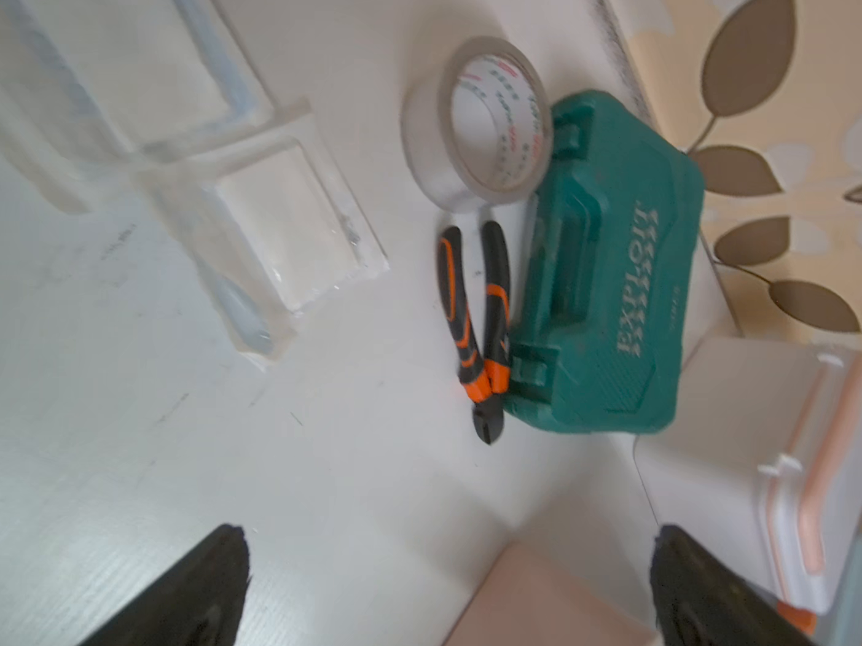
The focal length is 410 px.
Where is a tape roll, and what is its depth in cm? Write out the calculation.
Position in the image: (474, 108)
Opposite edges: (402, 138), (549, 108)
Apparent size = √((549 - 402)² + (138 - 108)²) = 150 px
True size ≈ 10.4 cm
Depth = focal length × true size / apparent size = 410 × 10.4 / 150 = 28.4 cm
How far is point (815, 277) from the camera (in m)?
0.507
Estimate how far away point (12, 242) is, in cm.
17.3
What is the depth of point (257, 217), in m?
0.226
